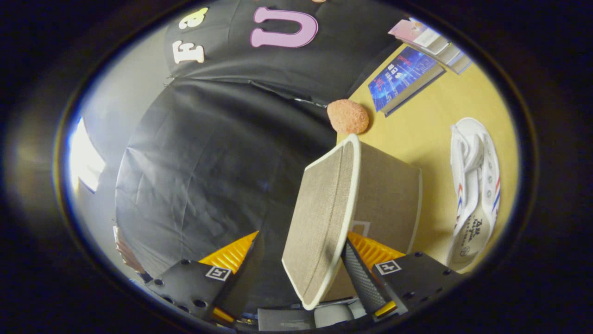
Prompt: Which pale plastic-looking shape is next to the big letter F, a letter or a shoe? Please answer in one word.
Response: Letter

Prompt: Of the beige fabric storage box at (391, 195) and the spot at pixel (258, 169), is the latter farther from the camera? Answer yes or no.
Response: yes

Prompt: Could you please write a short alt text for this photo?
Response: A wide-angle view of a gripper holding a fabric storage box by its edge, with letters, books and shoes around it.

Prompt: Which sits closer to the camera, the blue-covered book at (401, 76) or the orange fuzzy ball at (348, 115), in this frame?
Response: the blue-covered book

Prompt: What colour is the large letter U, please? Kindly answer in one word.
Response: Purple

Prompt: What is the distance between the camera and the spot at pixel (400, 153)?
Response: 0.308 metres

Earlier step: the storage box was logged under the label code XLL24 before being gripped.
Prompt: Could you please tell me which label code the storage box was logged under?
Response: Label code XLL24

